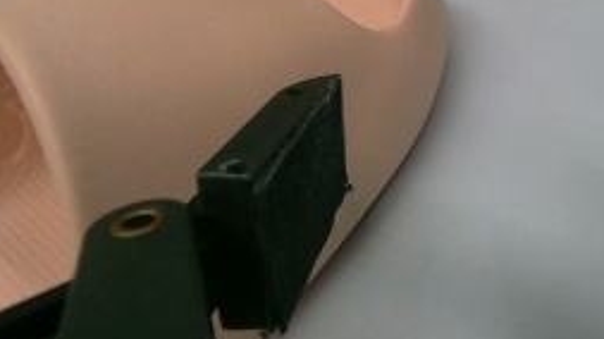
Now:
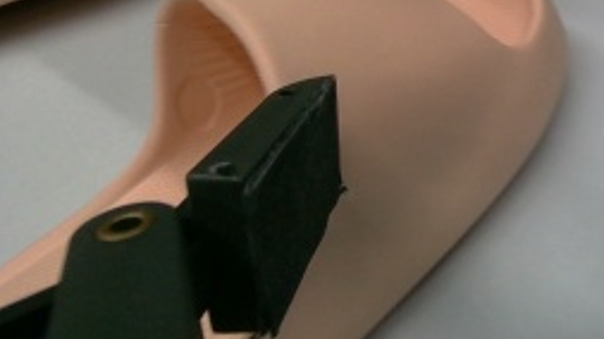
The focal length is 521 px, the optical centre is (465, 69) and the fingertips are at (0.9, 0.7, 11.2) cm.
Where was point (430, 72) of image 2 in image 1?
[273, 70]
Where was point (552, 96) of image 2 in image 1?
[432, 79]
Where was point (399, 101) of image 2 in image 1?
[232, 108]
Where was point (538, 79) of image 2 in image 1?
[412, 64]
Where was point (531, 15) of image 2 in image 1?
out of view
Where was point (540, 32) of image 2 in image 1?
[412, 11]
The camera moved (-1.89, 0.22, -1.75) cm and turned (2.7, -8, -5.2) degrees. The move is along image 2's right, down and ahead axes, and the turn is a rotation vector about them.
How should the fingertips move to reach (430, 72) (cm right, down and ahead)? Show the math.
Match in image 1: (273, 70)
Lens distortion: small
With the camera's turn undone = (273, 70) rotated by (-2.7, 8, 5.2) degrees = (351, 81)
Parallax in x = 351 − 430 = -79 px
Pixels from centre = 351 − 465 = -114 px
Depth = (focal length × move right − pixels from centre × move ahead) ÷ parallax = (521 × (-1.89) − (-114) × (-1.75)) ÷ (-79) = (-984.69 − 199.5) ÷ (-79) = -1184.19 ÷ (-79) = 15.0 cm
Right of the camera = (x − centre x) × depth ÷ focal length = (430 − 465) × 15.0 ÷ 521 = -1.0 cm
Down from the camera = (y − centre y) × depth ÷ focal length = (72 − 69) × 15.0 ÷ 521 = 0.1 cm
From the fingertips = (right, down, depth) − fingertips = (-1.0, 0.1, 15.0) − (0.9, 0.7, 11.2) = (-1.9, -0.6, 3.8) cm
Would the fingertips close on that exact spot? no
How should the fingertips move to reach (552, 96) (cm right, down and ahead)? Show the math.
Match in image 1: (432, 79)
Lens distortion: small
With the camera's turn undone = (432, 79) rotated by (-2.7, 8, 5.2) degrees = (503, 104)
Parallax in x = 503 − 552 = -49 px
Pixels from centre = 503 − 465 = 38 px
Depth = (focal length × move right − pixels from centre × move ahead) ÷ parallax = (521 × (-1.89) − 38 × (-1.75)) ÷ (-49) = (-984.69 − (-66.5)) ÷ (-49) = -918.19 ÷ (-49) = 18.7 cm
Right of the camera = (x − centre x) × depth ÷ focal length = (552 − 465) × 18.7 ÷ 521 = 3.1 cm
Down from the camera = (y − centre y) × depth ÷ focal length = (96 − 69) × 18.7 ÷ 521 = 1.0 cm
From the fingertips = (right, down, depth) − fingertips = (3.1, 1.0, 18.7) − (0.9, 0.7, 11.2) = (2.2, 0.3, 7.5) cm
Would the fingertips close on that exact spot? no
